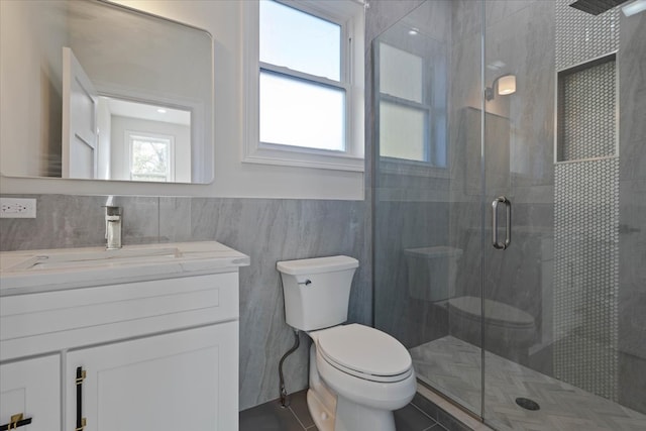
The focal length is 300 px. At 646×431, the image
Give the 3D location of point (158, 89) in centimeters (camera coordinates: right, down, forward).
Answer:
(-74, -57, 136)

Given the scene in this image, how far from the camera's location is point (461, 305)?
1.94 m

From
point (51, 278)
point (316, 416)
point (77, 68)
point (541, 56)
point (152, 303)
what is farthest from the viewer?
point (541, 56)

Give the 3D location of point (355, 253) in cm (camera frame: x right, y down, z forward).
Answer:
(21, 25, 193)

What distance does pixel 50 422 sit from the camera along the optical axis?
0.76 metres

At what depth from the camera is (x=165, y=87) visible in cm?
137

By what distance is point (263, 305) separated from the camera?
1.58 meters

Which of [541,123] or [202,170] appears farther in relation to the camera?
[541,123]

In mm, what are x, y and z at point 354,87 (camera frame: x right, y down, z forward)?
(205, -826, 1944)

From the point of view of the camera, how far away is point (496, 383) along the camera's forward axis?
1.64 meters

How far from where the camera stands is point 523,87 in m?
1.78

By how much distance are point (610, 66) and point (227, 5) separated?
193cm

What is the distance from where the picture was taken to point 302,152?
5.60 feet

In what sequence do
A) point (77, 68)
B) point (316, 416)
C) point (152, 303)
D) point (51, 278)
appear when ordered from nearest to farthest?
point (51, 278) < point (152, 303) < point (77, 68) < point (316, 416)

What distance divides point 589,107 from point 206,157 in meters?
1.97

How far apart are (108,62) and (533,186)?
221 centimetres

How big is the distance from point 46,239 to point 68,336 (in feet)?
1.94

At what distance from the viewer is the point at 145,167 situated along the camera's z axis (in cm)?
132

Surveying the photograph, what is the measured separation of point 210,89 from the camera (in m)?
1.45

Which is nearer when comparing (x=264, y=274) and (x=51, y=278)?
(x=51, y=278)

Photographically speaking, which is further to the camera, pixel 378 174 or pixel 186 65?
pixel 378 174

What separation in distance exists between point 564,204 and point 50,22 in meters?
2.50

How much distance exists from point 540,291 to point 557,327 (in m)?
0.20
